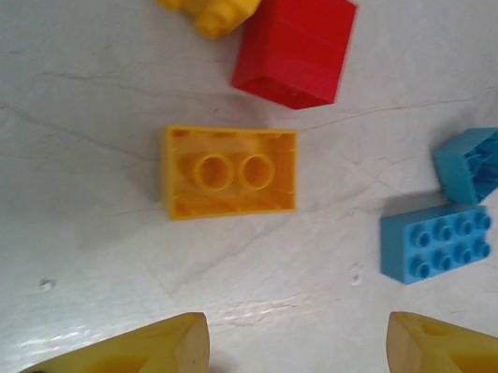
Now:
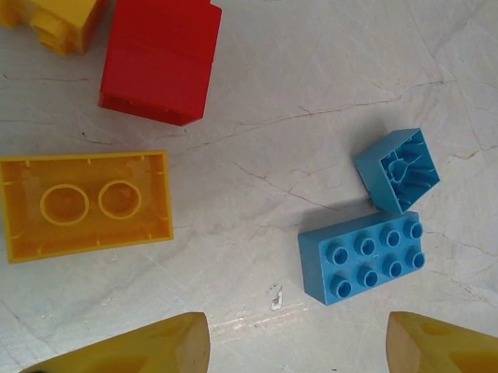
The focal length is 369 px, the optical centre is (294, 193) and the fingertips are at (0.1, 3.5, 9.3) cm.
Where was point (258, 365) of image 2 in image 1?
[336, 336]
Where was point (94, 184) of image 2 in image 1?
[238, 156]
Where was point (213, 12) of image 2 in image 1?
[349, 7]
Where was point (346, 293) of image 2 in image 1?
[426, 274]
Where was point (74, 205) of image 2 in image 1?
[220, 173]
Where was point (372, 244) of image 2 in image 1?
[450, 231]
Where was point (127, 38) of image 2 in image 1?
[283, 27]
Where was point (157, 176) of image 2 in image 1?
[288, 153]
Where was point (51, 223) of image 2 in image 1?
[202, 188]
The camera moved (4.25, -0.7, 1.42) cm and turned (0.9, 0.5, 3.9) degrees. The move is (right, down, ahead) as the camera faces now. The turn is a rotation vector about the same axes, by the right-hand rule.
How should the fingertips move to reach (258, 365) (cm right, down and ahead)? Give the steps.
Match in image 1: (336, 336)
Lens distortion: small
Corrected for the turn = (336, 336) rotated by (-0.9, -0.5, -3.9) degrees = (343, 339)
Shift in x = 343 - 258 = 85 px
Pixels from centre = 343 - 294 = 49 px
Depth = (focal length * move right - pixels from centre * move ahead) / shift = (369 * 4.25 - 49 * 1.42) / 85 = (1568.25 - 69.58) / 85 = 1498.67 / 85 = 17.6 cm
Right of the camera = (x - centre x) * depth / focal length = (258 - 294) * 17.6 / 369 = -1.7 cm
Down from the camera = (y - centre y) * depth / focal length = (365 - 193) * 17.6 / 369 = 8.2 cm
From the fingertips = (right, down, depth) - fingertips = (-1.7, 8.2, 17.6) - (0.1, 3.5, 9.3) = (-1.8, 4.7, 8.3) cm
If I closed now, would that point be between the fingertips? no
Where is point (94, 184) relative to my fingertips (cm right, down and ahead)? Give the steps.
Match in image 1: (238, 156)
Lens distortion: small
Corrected for the turn = (238, 156) rotated by (-0.9, -0.5, -3.9) degrees = (233, 166)
Shift in x = 233 - 94 = 139 px
Pixels from centre = 233 - 294 = -61 px
Depth = (focal length * move right - pixels from centre * move ahead) / shift = (369 * 4.25 - (-61) * 1.42) / 139 = (1568.25 - (-86.62)) / 139 = 1654.87 / 139 = 11.9 cm
Right of the camera = (x - centre x) * depth / focal length = (94 - 294) * 11.9 / 369 = -6.4 cm
Down from the camera = (y - centre y) * depth / focal length = (184 - 193) * 11.9 / 369 = -0.3 cm
From the fingertips = (right, down, depth) - fingertips = (-6.4, -0.3, 11.9) - (0.1, 3.5, 9.3) = (-6.5, -3.8, 2.6) cm
If I closed now, would that point be between the fingertips? no
